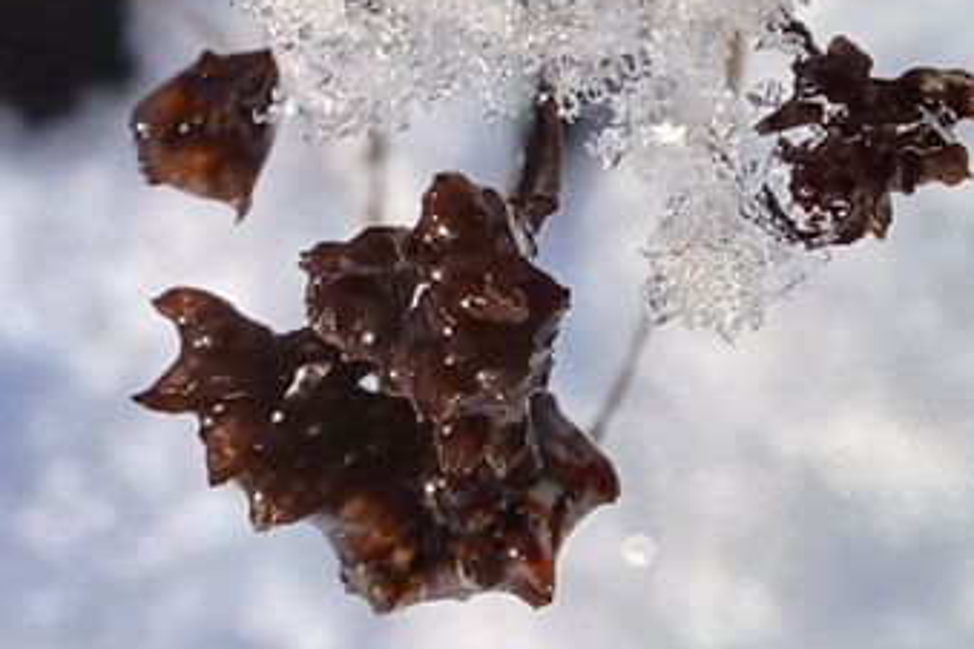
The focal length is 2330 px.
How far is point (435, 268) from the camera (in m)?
0.132
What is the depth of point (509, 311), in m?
0.131
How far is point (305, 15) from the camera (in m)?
0.141
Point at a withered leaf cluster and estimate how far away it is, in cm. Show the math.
Location: (403, 400)
Edge pixels: (156, 308), (604, 458)
Size in the image = √((604 − 156)² + (458 − 308)²) = 472 px
Actual size ≈ 3.0 cm
Depth = focal length × actual size ÷ size in the image = 2330 × 3.0 ÷ 472 = 14.8 cm
